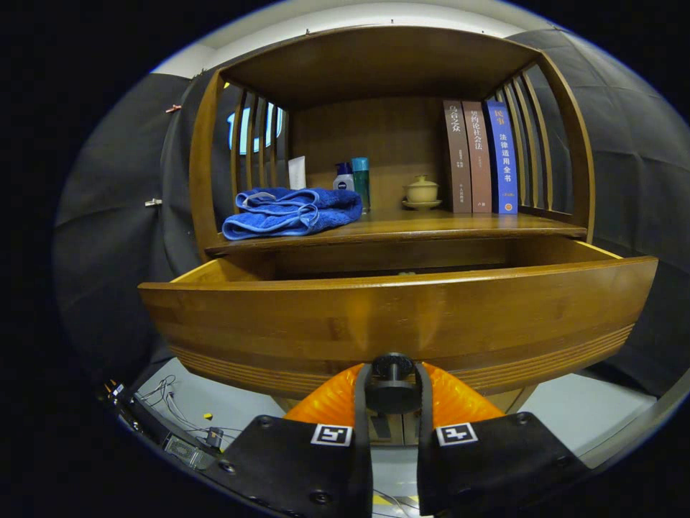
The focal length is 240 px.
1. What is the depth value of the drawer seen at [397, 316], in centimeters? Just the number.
14.3
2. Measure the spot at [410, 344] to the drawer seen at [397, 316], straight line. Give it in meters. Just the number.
0.027
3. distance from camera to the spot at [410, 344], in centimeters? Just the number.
14.6
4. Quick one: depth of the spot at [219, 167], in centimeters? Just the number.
91.9
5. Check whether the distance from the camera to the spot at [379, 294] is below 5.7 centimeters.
Nope
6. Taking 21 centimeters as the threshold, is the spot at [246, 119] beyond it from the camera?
Yep
